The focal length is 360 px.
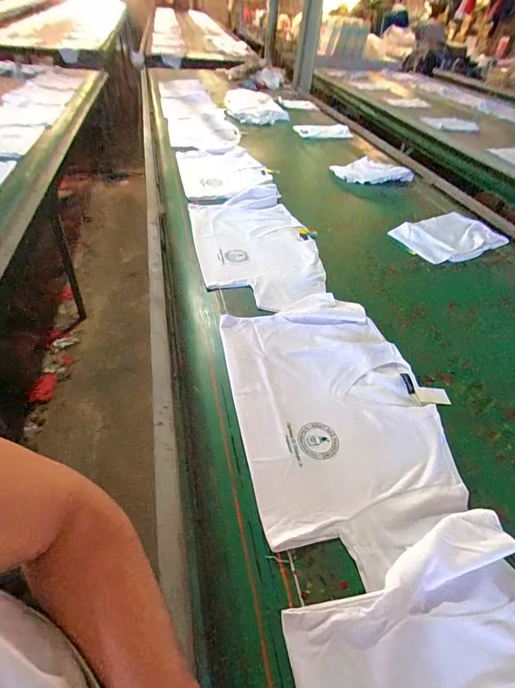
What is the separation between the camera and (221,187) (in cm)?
147.4

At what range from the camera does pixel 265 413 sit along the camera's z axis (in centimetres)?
69.6

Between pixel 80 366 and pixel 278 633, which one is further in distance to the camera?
pixel 80 366

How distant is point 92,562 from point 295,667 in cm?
29.4

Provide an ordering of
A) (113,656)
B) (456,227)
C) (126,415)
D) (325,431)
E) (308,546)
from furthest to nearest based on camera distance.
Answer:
(126,415) → (456,227) → (325,431) → (308,546) → (113,656)

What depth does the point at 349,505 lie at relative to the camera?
58.1 cm

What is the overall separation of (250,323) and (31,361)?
163.1 cm

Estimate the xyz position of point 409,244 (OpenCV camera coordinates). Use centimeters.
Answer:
(50.4, -32.8, 118.9)

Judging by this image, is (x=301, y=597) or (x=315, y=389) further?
(x=315, y=389)

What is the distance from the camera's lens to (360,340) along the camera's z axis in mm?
841

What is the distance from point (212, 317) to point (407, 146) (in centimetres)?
220.2

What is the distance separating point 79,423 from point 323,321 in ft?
4.554

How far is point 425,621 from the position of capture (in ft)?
1.542

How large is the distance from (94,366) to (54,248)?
0.811 meters

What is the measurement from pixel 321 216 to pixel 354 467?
1082mm

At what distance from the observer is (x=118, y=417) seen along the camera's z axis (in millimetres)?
1743

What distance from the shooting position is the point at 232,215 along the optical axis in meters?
1.285

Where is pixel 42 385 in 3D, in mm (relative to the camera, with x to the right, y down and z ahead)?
(-1038, 202, 1714)

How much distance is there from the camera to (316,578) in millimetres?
514

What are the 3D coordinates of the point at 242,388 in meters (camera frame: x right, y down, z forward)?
(-0.030, 0.090, 0.726)

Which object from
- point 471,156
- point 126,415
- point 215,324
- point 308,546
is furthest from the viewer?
point 471,156

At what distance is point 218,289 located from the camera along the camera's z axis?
979 mm

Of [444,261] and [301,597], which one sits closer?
[301,597]
